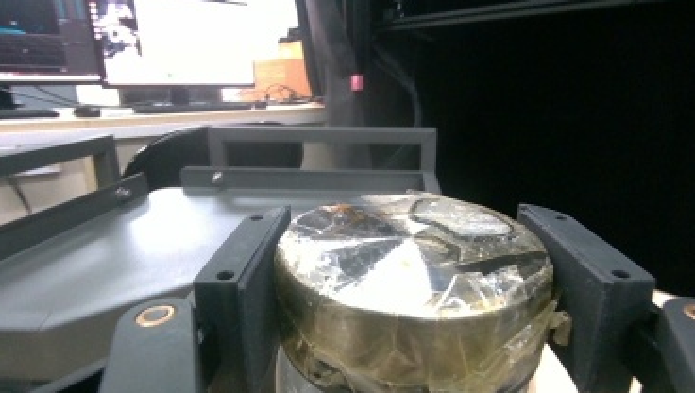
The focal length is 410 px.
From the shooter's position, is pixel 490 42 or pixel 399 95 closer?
pixel 490 42

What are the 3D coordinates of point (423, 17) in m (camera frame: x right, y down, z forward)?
(0.254, -0.589, 1.360)

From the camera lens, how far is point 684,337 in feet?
0.193

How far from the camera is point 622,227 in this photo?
40.29 inches

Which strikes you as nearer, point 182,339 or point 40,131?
point 182,339

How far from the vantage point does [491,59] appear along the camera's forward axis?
4.234 ft

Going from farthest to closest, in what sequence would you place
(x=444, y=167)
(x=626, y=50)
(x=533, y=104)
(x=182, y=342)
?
(x=444, y=167) → (x=533, y=104) → (x=626, y=50) → (x=182, y=342)

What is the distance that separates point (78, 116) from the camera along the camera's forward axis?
1.404 m

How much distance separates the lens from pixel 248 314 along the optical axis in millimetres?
75

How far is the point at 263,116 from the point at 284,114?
0.297 feet

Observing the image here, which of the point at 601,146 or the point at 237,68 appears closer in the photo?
the point at 601,146

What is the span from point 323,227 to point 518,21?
1.262 m

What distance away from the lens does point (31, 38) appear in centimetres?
144.0

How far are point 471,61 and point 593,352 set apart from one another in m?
1.423

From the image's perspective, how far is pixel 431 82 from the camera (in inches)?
60.35

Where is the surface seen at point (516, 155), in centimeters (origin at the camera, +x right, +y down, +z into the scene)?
(53.1, -12.7, 126.7)

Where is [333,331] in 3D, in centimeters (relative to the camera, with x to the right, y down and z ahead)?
(-0.2, 2.4, 7.1)

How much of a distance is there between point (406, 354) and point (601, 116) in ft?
3.882

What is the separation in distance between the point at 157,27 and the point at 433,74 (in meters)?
1.088

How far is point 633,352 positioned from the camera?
0.069 metres

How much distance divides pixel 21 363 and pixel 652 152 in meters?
1.173

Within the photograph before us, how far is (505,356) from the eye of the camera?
7.0 cm

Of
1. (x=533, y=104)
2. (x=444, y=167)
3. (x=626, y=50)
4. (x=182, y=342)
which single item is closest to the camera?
(x=182, y=342)
